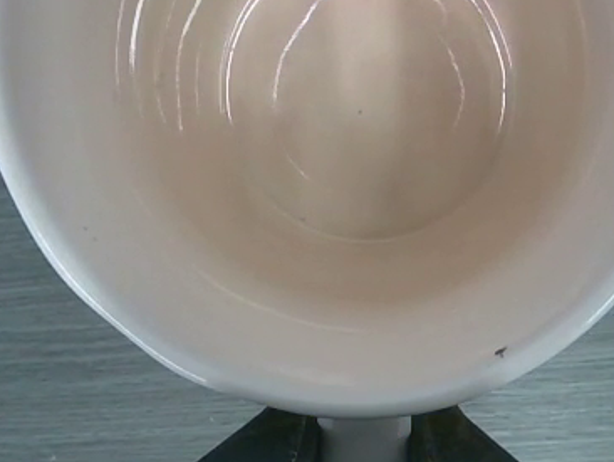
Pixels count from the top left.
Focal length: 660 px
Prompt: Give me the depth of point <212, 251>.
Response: Roughly 4.4 in from the viewpoint.

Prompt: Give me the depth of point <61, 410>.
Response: Roughly 10.5 in from the viewpoint.

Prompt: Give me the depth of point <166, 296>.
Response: Roughly 3.8 in from the viewpoint.

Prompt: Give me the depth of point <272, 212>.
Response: Roughly 5.2 in from the viewpoint.

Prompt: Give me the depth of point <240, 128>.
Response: Roughly 5.2 in from the viewpoint.

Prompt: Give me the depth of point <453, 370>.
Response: Roughly 3.3 in from the viewpoint.

